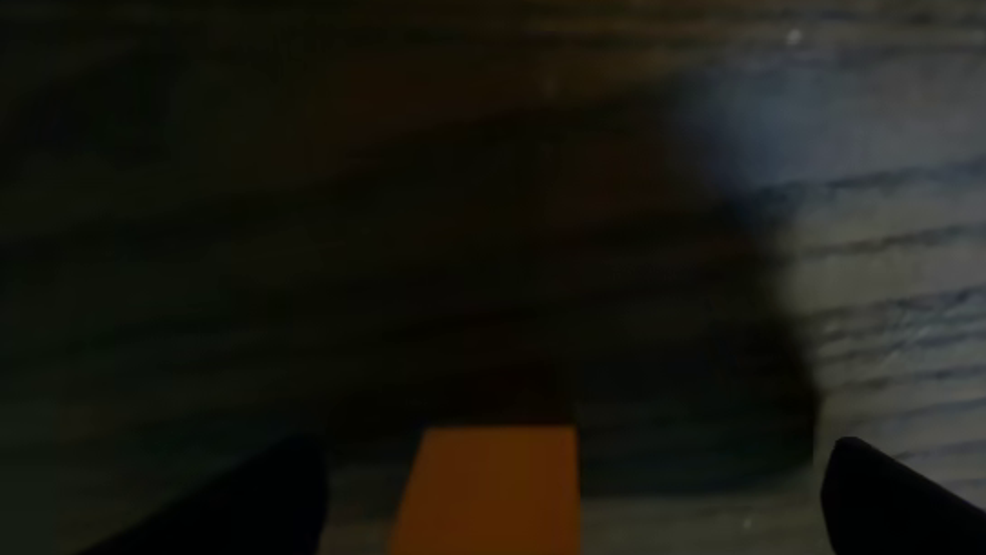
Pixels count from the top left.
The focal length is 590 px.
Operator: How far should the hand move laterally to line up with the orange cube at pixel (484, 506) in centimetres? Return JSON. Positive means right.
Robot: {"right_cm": -1.1}
